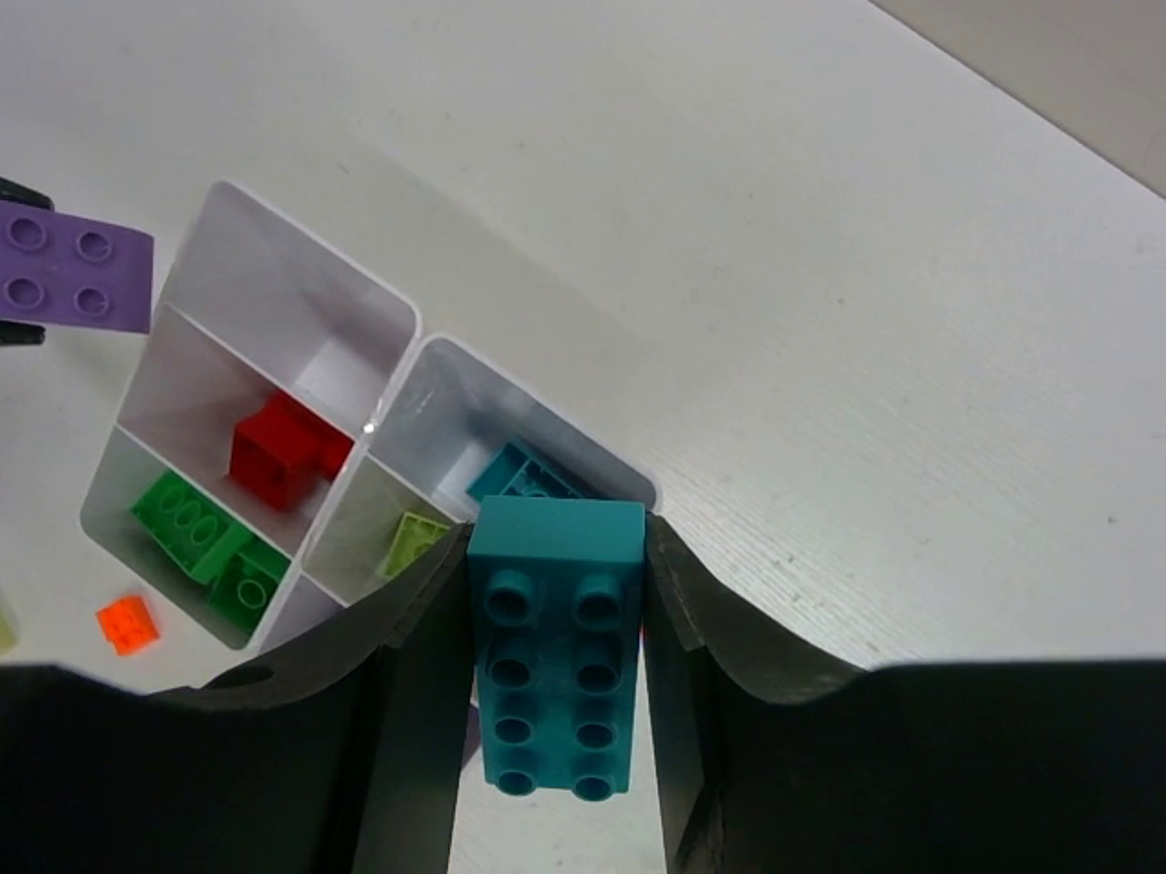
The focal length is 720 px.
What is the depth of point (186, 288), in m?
0.267
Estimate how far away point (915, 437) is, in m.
0.366
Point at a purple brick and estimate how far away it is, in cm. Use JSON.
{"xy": [70, 272], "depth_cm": 20.5}
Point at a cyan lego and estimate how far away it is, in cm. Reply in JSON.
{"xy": [556, 565], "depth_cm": 12.5}
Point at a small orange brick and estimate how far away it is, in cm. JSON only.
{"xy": [128, 627], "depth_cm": 34.1}
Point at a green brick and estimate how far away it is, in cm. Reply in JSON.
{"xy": [188, 527], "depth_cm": 29.8}
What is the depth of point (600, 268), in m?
0.383
